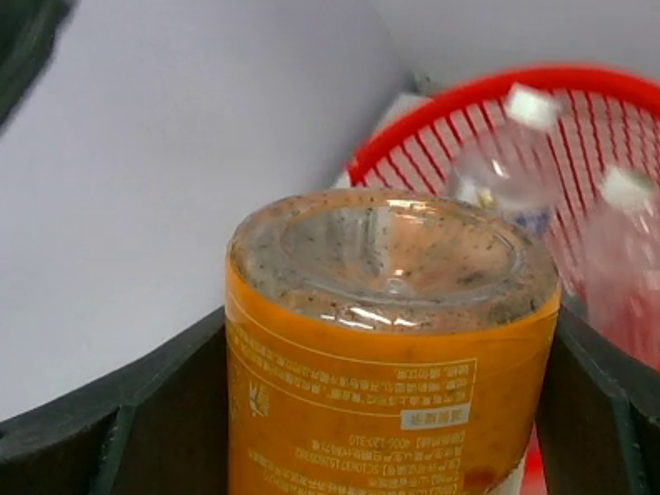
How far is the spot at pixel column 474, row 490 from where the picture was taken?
0.106 m
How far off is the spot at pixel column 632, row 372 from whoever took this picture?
0.093 m
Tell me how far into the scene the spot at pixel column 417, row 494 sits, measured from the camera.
0.103 m
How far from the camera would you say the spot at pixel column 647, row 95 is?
0.329 m
